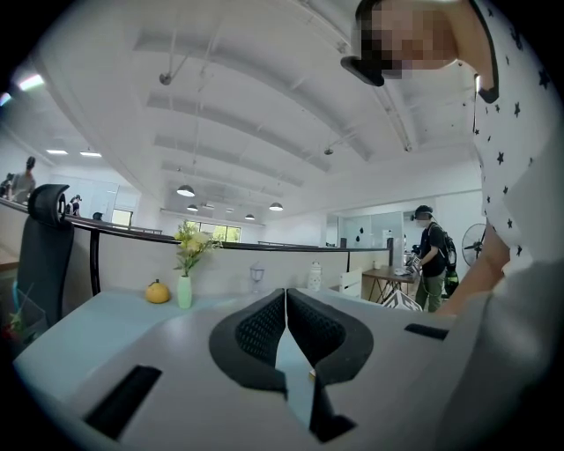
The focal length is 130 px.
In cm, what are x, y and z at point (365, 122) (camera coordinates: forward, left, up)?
(217.9, -177.8, 222.1)

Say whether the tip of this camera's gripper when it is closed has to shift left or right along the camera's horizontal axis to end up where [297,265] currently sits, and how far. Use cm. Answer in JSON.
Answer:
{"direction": "right", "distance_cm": 8.9}

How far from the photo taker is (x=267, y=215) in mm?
5903

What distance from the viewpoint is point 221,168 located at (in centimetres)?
436.0

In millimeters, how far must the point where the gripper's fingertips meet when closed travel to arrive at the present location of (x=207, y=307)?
512

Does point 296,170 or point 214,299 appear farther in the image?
point 296,170

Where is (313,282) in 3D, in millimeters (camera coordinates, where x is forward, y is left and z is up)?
(758, -184, -345)

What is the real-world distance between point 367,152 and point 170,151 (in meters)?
5.888

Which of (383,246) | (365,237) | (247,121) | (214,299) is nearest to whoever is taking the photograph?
(214,299)

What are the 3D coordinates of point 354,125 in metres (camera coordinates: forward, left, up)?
(2.315, -1.579, 2.205)

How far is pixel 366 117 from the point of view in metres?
2.041

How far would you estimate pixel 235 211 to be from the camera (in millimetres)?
5516

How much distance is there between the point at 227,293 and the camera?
1.952ft

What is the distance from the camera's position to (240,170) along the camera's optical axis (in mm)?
4477

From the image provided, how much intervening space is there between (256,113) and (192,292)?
3420 millimetres

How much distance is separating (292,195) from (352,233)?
3.157m

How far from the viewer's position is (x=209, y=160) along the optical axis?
12.605ft

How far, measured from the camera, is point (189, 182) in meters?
4.782

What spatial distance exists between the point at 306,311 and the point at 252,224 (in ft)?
18.211

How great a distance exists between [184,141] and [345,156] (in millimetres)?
4809

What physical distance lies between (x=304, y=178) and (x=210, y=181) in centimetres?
391.4

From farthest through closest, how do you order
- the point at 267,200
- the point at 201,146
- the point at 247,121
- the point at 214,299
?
1. the point at 267,200
2. the point at 201,146
3. the point at 247,121
4. the point at 214,299

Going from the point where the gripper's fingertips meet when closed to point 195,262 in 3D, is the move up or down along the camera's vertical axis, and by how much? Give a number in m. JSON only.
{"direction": "down", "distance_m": 0.087}

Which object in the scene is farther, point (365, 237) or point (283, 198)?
point (283, 198)

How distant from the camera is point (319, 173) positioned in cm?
467.9

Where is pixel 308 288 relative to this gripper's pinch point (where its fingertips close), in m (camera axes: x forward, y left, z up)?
(0.660, -0.153, -0.337)
